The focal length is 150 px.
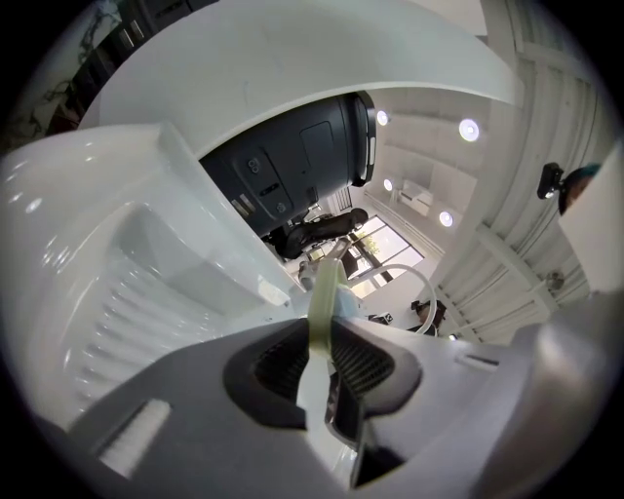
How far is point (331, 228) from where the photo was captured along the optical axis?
1239mm

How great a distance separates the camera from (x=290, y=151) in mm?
459

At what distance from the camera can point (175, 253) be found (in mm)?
125

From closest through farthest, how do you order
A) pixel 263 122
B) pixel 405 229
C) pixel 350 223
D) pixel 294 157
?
pixel 263 122, pixel 294 157, pixel 350 223, pixel 405 229

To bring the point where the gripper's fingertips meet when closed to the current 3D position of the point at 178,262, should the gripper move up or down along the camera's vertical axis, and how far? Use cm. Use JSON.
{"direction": "up", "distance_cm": 3.9}

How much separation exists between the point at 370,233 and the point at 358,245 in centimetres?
74.0

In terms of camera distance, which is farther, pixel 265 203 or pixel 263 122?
pixel 265 203

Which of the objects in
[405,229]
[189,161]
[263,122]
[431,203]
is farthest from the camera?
[405,229]

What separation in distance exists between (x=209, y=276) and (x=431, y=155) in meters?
5.799

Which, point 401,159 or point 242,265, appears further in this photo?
point 401,159

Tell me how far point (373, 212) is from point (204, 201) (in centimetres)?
727.4

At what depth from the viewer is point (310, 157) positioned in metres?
0.508

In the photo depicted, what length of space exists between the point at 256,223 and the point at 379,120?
6.024m

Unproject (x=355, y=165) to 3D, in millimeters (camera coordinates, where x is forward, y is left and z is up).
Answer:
(628, -199, 401)

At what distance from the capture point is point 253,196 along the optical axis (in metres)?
0.534

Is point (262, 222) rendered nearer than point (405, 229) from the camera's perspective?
Yes

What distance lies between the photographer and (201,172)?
0.524 feet

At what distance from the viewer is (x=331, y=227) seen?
123.4cm

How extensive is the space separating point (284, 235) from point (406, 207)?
618.8cm

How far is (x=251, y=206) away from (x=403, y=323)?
4.705m

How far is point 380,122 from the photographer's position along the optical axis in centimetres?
390.9

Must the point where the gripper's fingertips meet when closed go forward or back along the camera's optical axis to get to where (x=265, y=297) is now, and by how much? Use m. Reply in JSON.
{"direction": "forward", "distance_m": 0.140}

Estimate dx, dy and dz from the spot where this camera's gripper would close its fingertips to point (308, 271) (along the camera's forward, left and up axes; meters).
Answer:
(1.094, 0.047, -0.130)

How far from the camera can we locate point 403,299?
3.981 meters

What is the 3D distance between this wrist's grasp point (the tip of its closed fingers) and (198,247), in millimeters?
159

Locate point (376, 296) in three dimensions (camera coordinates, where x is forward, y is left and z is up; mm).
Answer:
(4441, -2063, -1547)

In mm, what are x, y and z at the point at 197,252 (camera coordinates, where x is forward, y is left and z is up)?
(144, 134, -4)
